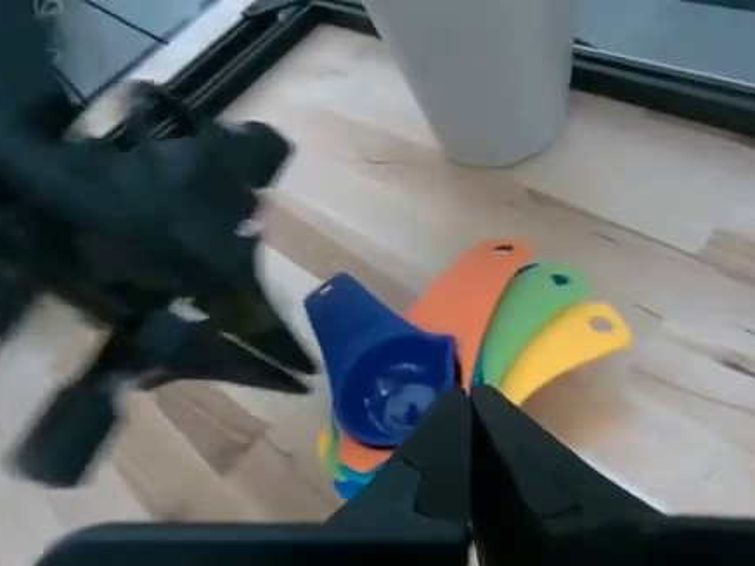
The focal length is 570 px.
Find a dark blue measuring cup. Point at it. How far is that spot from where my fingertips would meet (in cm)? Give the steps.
Where the fingertips would meet: pixel (465, 410), depth ≈ 10.9 cm
Dark blue measuring cup: pixel (390, 362), depth ≈ 25.3 cm
Ahead = object depth − fingertip depth = 25.3 − 10.9 = 14.4 cm
Right of the fingertips ≈ -1.9 cm
Down from the fingertips ≈ 0.3 cm
Straight-line distance = √(ahead² + right² + down²) = √(14.4² + (-1.9)² + 0.3²) = 14.5 cm
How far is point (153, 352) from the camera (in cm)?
22.2
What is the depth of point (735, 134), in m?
0.35
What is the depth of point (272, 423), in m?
0.34
